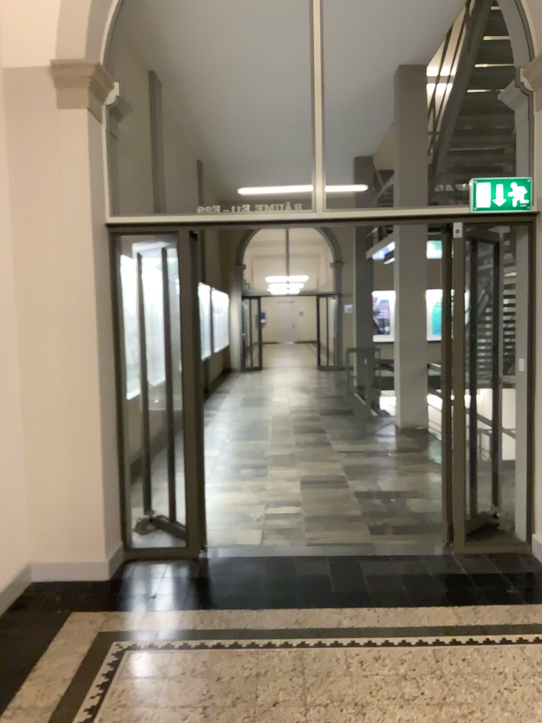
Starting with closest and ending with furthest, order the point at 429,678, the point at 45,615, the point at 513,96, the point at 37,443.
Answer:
the point at 429,678
the point at 45,615
the point at 37,443
the point at 513,96

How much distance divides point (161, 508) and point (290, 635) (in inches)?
75.0

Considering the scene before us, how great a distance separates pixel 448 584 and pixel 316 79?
308cm

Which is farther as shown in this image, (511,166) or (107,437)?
(511,166)

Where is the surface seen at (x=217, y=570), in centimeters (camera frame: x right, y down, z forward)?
(-32, 131, 366)

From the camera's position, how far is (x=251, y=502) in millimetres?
4930

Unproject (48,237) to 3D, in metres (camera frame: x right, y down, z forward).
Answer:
(-1.27, -0.67, 3.48)

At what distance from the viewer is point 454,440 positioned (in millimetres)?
3896

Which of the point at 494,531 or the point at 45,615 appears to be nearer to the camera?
the point at 45,615

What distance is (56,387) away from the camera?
3.55 m

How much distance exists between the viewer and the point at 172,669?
2.67m

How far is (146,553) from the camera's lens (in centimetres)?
391

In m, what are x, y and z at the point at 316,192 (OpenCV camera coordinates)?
(0.29, -1.02, 3.82)

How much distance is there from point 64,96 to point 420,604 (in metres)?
3.41

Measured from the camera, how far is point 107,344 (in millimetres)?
3758

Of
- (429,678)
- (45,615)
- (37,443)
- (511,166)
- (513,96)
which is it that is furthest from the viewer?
(511,166)

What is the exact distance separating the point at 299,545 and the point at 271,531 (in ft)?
1.07

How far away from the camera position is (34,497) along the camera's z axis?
11.7ft

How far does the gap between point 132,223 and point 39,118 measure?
0.77 metres

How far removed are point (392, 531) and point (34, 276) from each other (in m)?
2.91

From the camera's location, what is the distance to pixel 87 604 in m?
3.27

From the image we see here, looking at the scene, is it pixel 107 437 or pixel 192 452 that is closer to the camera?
pixel 107 437

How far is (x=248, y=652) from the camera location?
2797 mm
